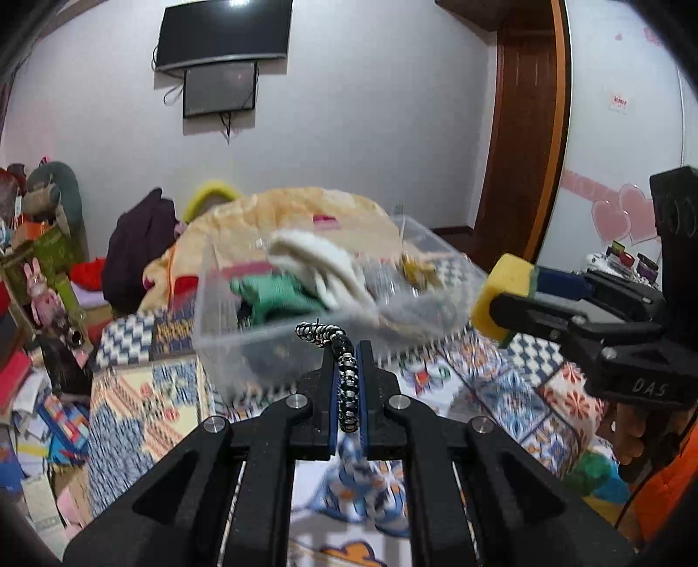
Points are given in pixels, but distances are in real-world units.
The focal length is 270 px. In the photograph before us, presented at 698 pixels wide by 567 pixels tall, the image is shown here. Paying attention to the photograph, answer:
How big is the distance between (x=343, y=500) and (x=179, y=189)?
63.64 inches

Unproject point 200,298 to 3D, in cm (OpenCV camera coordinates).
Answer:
(-11.3, 1.3, 18.1)

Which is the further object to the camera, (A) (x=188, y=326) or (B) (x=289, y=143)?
(B) (x=289, y=143)

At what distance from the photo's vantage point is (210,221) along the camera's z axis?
745mm

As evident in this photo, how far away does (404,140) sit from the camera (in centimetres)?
168.2

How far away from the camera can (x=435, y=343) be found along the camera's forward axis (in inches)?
10.31

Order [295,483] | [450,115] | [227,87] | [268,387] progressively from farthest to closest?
[450,115] → [227,87] → [268,387] → [295,483]

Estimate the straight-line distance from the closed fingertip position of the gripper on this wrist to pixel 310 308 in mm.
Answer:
77

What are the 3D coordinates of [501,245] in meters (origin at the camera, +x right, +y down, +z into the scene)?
(1.318, -0.313, 2.060)

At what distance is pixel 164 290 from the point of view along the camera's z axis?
51.3 centimetres

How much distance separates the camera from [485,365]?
238 mm

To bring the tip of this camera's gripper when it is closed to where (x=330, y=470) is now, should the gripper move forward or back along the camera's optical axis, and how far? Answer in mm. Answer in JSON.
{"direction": "forward", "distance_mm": 24}

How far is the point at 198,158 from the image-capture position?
1.211m

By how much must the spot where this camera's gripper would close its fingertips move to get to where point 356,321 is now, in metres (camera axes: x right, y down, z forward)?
(0.005, -0.006, 0.063)

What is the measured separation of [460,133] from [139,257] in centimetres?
226.7

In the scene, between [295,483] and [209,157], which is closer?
[295,483]

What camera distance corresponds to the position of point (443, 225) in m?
2.288

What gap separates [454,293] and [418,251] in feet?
0.416

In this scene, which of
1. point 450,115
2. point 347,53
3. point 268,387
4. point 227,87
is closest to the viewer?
point 268,387

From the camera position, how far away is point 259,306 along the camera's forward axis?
0.613ft

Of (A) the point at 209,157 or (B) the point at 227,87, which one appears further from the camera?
(A) the point at 209,157

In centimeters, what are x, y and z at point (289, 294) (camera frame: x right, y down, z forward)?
(-4.7, 1.0, 20.5)

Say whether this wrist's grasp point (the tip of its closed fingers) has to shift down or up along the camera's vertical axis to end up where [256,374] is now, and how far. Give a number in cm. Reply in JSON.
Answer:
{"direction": "down", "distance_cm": 3.6}

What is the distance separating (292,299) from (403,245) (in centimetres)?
21.4

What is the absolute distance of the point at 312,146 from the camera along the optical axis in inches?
57.76

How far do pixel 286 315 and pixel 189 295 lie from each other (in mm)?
302

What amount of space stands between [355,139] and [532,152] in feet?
4.502
